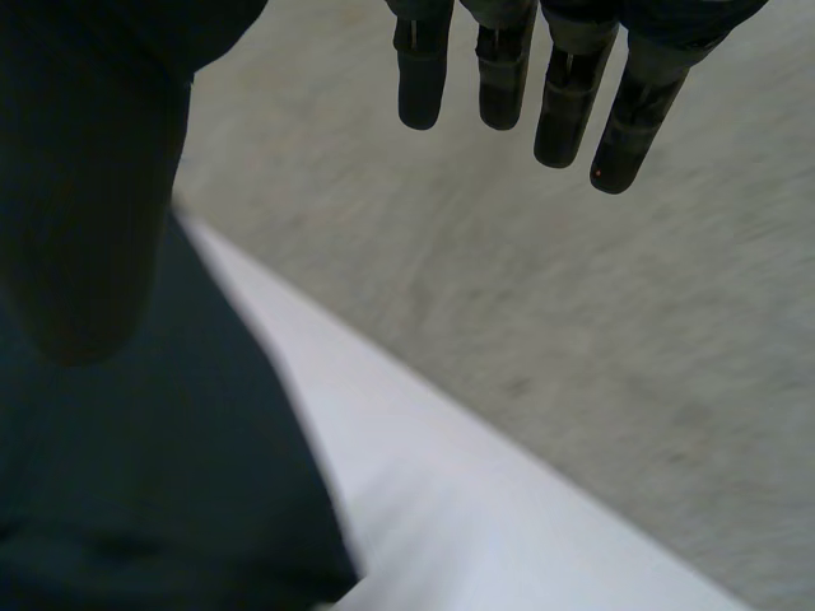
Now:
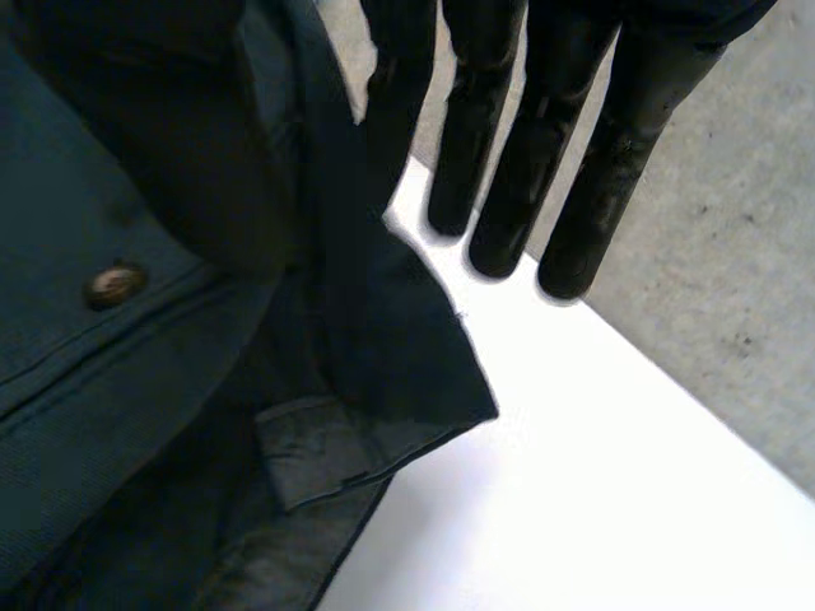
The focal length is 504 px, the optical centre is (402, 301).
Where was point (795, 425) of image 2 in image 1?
[559, 438]
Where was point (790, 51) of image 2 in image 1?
[507, 184]
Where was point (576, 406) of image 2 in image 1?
[405, 458]
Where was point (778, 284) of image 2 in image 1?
[531, 340]
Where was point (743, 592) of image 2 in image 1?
[530, 568]
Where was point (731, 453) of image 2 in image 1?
[523, 468]
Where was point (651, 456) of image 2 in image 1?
[464, 484]
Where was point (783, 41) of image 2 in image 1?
[502, 178]
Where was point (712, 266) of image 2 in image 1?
[490, 332]
